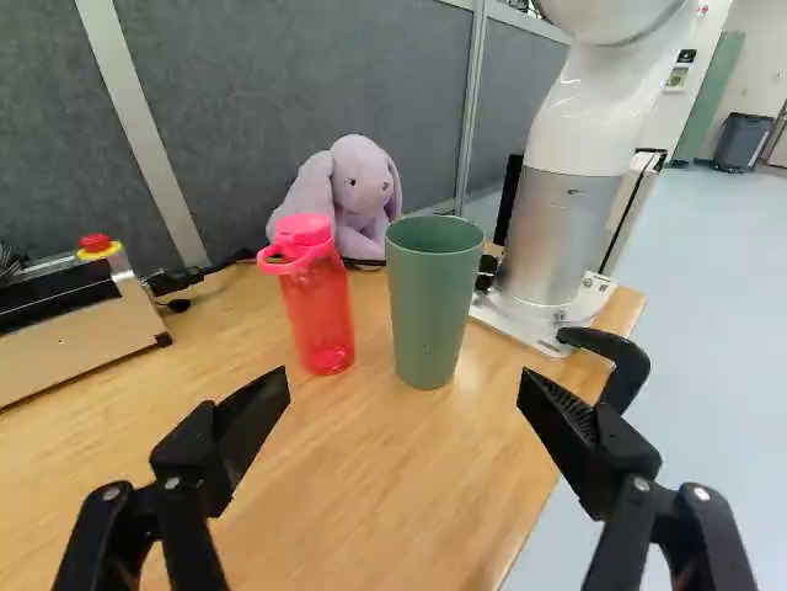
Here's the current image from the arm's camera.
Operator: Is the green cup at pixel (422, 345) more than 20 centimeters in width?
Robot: No.
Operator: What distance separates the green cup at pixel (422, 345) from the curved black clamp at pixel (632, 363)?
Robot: About 24.4 centimeters.
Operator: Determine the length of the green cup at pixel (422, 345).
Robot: About 17.4 centimeters.
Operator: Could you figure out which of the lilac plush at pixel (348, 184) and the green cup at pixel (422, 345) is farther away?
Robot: The lilac plush.
